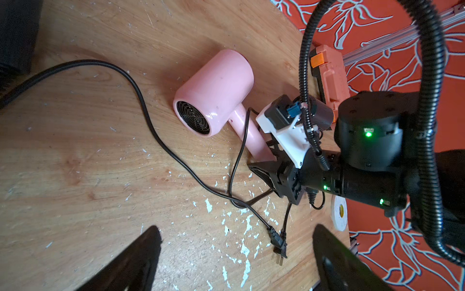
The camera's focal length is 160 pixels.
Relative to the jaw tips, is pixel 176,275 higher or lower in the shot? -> Pixel 176,275 is lower in the shot.
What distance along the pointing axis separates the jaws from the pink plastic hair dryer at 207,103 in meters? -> About 0.133 m.
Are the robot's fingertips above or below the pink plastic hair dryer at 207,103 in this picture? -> The robot's fingertips appear below the pink plastic hair dryer at 207,103 in the picture.
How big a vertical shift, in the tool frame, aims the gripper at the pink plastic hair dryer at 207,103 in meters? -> Nudge it 0.036 m up.
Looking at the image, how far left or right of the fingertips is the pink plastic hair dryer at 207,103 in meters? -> Just about 0.034 m left.
